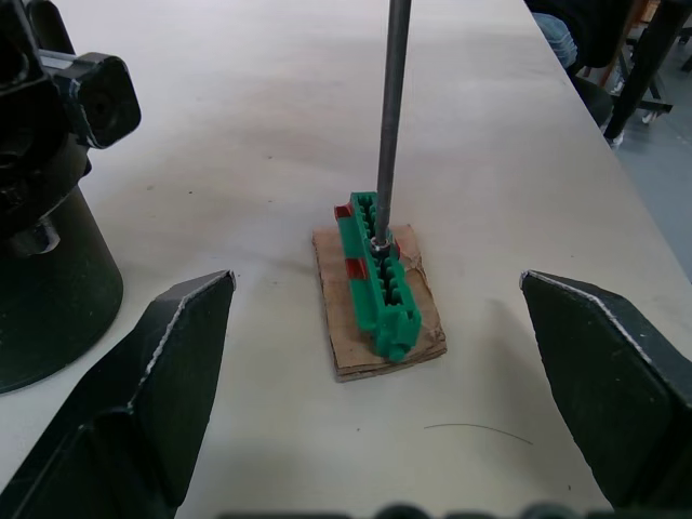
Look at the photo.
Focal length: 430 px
camera-to-surface at <435, 393> distance ... 10 cm
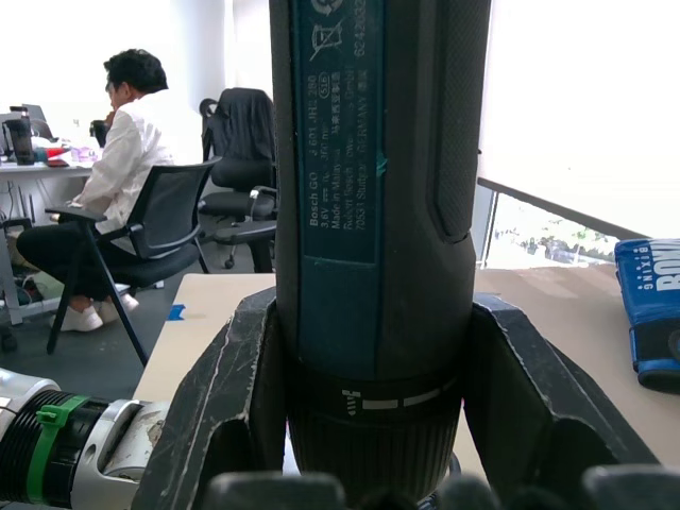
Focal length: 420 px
camera-to-surface at <422, 460> distance ... 8 cm
